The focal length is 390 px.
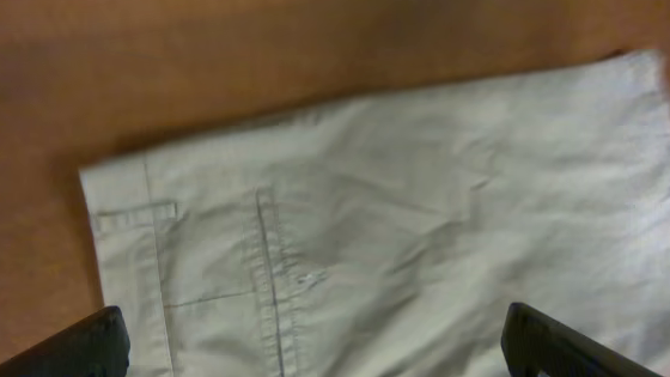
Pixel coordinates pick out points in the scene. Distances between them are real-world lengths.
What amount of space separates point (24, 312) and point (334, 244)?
21.3cm

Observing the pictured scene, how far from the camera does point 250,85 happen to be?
12.20 inches

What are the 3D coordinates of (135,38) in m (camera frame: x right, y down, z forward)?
(-0.153, -0.115, 0.291)

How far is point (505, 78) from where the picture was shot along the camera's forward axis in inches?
15.07

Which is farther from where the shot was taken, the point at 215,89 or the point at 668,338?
the point at 668,338

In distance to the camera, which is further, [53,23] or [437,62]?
[437,62]

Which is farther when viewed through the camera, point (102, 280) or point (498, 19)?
point (498, 19)

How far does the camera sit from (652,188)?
0.41 meters

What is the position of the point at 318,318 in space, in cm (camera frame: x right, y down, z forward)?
(-1.2, 9.8, 29.2)

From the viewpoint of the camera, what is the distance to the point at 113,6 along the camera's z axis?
291mm

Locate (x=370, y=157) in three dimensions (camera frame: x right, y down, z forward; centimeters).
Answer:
(2.9, -2.6, 32.7)

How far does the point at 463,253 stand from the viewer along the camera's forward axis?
0.34 m

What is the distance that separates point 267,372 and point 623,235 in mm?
360

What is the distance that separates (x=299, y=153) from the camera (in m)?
0.31

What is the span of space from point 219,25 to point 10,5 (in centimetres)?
14.8

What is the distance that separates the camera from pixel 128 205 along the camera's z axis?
268mm

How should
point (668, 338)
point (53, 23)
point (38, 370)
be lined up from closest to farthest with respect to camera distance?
point (38, 370), point (53, 23), point (668, 338)

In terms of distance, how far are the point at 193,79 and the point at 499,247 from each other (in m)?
0.29

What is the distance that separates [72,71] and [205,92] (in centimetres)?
9.5

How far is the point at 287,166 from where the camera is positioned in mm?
306

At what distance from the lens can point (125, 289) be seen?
0.848ft

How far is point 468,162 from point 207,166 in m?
0.23

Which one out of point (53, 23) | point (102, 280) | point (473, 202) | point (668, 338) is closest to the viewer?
point (102, 280)
